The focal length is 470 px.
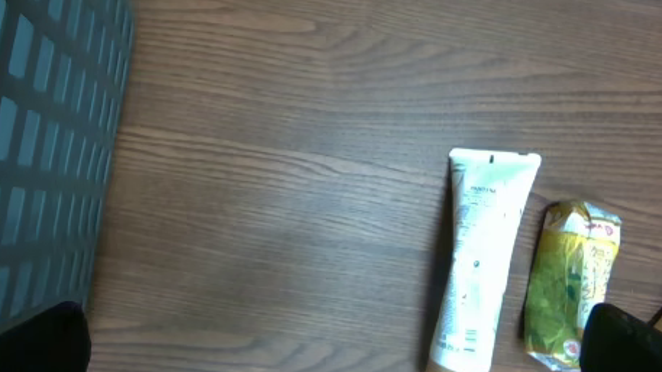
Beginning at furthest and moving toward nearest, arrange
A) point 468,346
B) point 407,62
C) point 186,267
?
point 407,62 → point 186,267 → point 468,346

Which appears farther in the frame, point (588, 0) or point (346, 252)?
point (588, 0)

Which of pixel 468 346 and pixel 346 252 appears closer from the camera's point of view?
pixel 468 346

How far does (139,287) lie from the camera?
15.43 inches

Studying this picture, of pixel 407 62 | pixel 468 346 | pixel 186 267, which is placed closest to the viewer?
pixel 468 346

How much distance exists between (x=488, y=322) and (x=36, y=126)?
0.335 metres

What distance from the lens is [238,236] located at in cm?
40.4

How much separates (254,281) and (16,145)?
9.20 inches

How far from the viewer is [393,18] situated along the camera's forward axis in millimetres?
434

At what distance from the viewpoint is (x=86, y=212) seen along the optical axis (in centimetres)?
32.1

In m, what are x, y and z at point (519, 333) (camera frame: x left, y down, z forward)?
(-0.168, 0.131, 0.425)

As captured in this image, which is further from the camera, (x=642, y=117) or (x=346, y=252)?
(x=642, y=117)

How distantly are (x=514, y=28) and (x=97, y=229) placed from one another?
41.2cm

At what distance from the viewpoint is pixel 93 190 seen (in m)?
0.334

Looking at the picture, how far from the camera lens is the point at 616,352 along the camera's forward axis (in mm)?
81

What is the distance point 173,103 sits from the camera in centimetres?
40.5

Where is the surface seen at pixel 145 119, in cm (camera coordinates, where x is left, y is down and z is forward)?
(16.0, -5.8, 40.2)

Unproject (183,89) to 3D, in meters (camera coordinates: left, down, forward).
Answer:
(0.129, -0.085, 0.407)

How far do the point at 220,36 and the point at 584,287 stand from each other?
373mm

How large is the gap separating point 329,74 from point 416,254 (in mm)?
178

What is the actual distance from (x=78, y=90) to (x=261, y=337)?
242 mm

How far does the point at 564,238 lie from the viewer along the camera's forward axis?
0.398 metres

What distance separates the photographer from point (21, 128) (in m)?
0.205
